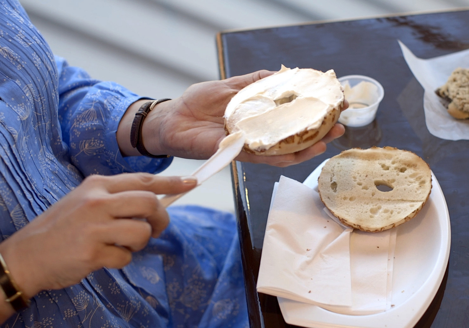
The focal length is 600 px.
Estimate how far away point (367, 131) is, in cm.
63.2
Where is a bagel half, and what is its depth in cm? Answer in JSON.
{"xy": [285, 111], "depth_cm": 53.0}
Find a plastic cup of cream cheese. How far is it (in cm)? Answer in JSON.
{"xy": [360, 100], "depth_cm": 66.0}
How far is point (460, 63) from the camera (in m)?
0.686
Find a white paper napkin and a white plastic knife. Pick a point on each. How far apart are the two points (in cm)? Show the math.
White paper napkin: pixel (323, 255), depth ≈ 50.1 cm
White plastic knife: pixel (213, 163), depth ≈ 48.0 cm
Gap across the image ≈ 11.9 cm
Depth gap = 50.1 - 48.0 = 2.1 cm
Straight-line distance = √(gap across the image² + depth gap²) = √(11.9² + 2.1²) = 12.1 cm
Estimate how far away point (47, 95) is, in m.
0.559
